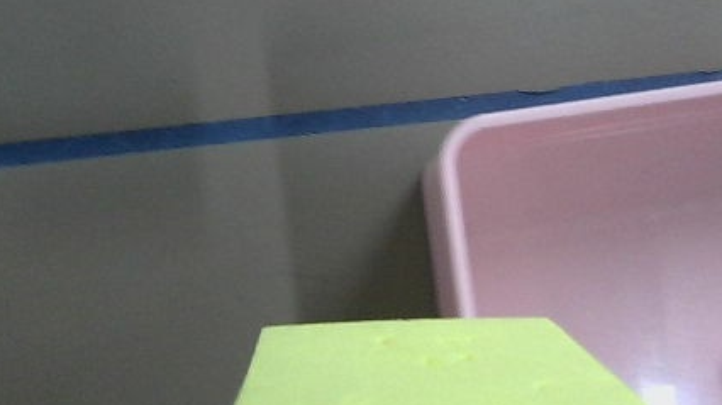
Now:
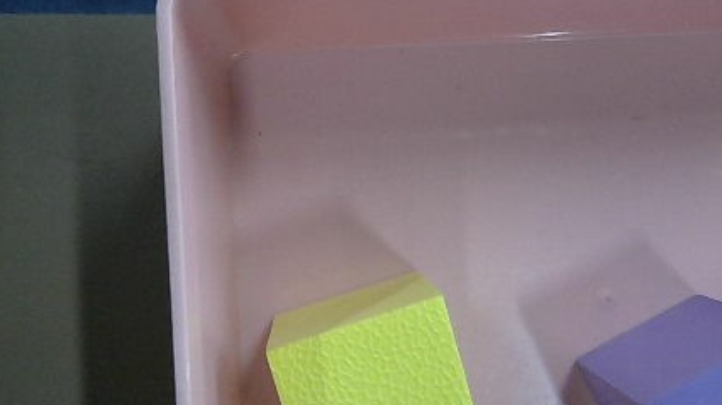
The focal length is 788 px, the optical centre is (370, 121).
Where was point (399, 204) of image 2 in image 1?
[599, 288]
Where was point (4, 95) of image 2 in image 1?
[223, 220]
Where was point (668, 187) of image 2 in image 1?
out of view
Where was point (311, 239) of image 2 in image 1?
hidden
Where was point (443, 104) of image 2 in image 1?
[630, 188]
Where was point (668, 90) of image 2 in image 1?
out of view
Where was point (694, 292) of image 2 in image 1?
out of view
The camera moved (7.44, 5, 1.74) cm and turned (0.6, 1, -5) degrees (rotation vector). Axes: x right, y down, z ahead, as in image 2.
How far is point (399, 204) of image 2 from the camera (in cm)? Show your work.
In image 1: (599, 288)
Lens distortion: small
Without the rotation = (599, 288) rotated by (-0.6, -1, 5) degrees = (569, 315)
Shift in x = 569 - 399 = 170 px
Pixels from centre = 569 - 370 = 199 px
Depth = (focal length * move right - pixels from centre * move ahead) / shift = (788 * 7.44 - 199 * 1.74) / 170 = (5862.72 - 346.26) / 170 = 5516.46 / 170 = 32.4 cm
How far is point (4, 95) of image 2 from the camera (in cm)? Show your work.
In image 1: (223, 220)
Lens distortion: small
Without the rotation = (223, 220) rotated by (-0.6, -1, 5) degrees = (200, 215)
Shift in x = 200 - 4 = 196 px
Pixels from centre = 200 - 370 = -170 px
Depth = (focal length * move right - pixels from centre * move ahead) / shift = (788 * 7.44 - (-170) * 1.74) / 196 = (5862.72 - (-295.8)) / 196 = 6158.52 / 196 = 31.4 cm
